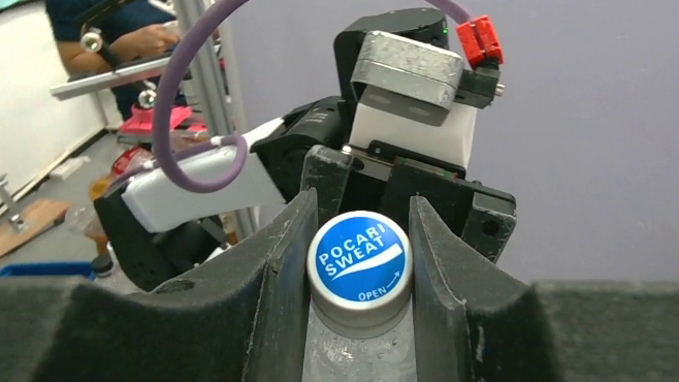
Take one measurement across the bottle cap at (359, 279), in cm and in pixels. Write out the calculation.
Physical span ~ 3.2 cm
Edges: (359, 212), (359, 338)
Span in the image = 338 - 212 = 126 px
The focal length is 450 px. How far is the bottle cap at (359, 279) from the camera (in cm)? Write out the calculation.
Distance = focal length * physical span / span in the image = 450 * 3.2 / 126 = 11.4 cm
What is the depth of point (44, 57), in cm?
266.3
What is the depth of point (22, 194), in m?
2.483
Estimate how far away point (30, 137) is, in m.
2.586
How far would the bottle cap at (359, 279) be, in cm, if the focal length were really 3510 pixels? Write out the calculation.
Distance = focal length * physical span / span in the image = 3510 * 3.2 / 126 = 89.1 cm
